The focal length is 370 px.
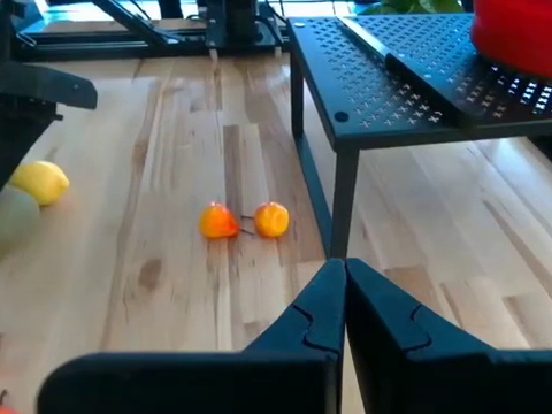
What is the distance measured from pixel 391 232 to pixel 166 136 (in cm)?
29.6

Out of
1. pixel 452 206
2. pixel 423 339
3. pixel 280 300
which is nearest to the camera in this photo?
pixel 423 339

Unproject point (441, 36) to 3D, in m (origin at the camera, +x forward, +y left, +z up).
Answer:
(0.347, -0.161, 0.167)

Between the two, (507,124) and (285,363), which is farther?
(507,124)

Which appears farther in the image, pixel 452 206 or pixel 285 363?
pixel 452 206

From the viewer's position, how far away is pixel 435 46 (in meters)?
0.332

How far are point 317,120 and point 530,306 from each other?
0.324m

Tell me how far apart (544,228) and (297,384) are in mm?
410

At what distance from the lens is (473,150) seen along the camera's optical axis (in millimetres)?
439

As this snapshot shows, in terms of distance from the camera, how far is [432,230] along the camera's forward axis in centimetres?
35.0

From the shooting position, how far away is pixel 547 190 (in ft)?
1.264

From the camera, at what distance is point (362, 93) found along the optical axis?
270 millimetres

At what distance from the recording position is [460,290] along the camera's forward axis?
0.301 m

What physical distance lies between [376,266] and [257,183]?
157mm

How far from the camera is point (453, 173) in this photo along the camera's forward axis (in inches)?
16.14

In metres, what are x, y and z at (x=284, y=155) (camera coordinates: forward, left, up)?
(0.441, -0.011, 0.060)

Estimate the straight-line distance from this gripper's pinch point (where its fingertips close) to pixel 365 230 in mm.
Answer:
254

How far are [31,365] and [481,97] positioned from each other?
37.2 centimetres

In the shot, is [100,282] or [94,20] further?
[94,20]

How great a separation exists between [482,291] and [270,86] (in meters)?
0.406

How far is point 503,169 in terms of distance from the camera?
413mm

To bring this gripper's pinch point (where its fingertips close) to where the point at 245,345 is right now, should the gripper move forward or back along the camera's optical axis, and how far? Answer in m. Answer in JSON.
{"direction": "forward", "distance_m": 0.170}

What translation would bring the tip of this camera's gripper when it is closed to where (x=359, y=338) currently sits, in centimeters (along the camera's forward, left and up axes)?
(-2.5, 0.3, -1.1)

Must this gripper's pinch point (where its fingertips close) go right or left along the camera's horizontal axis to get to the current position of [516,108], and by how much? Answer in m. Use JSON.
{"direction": "right", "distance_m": 0.149}

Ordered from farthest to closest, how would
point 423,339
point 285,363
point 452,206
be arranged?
point 452,206 → point 423,339 → point 285,363

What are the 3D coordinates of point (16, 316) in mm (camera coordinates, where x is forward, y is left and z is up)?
(302, 196, -84)

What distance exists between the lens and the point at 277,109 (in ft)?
1.690
